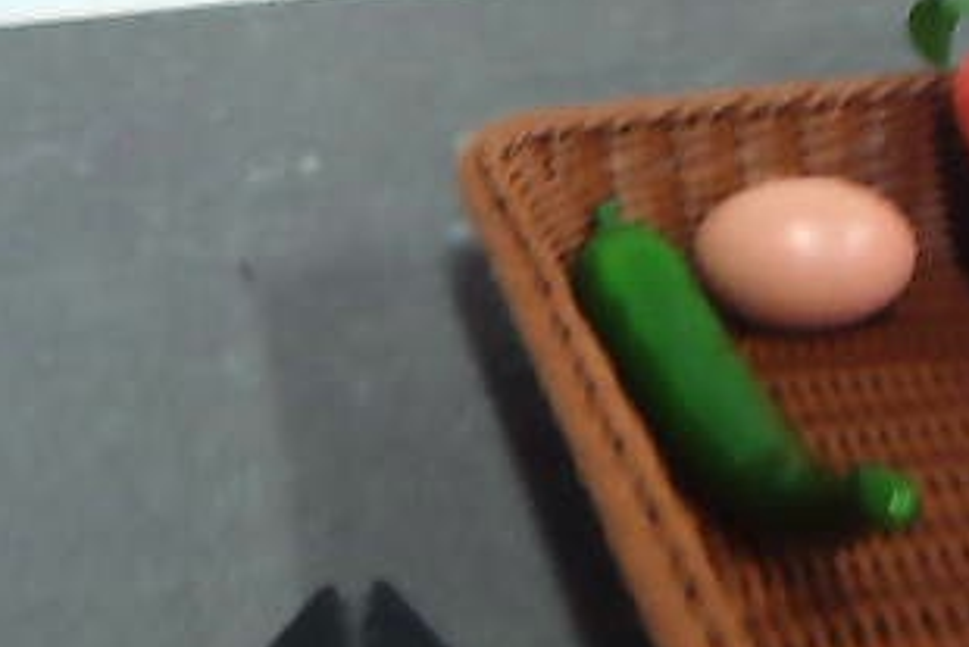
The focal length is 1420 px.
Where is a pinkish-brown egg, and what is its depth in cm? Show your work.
Position in the image: (795, 251)
Endpoints: (695, 253), (914, 253)
Span in the image = 914 − 695 = 219 px
Actual span ≈ 5.8 cm
Distance = focal length × actual span ÷ span in the image = 1420 × 5.8 ÷ 219 = 37.6 cm
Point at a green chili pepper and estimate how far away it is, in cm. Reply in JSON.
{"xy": [733, 445], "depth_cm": 32.5}
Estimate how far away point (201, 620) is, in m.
0.338
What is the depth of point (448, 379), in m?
0.418
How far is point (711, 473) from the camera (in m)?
0.327
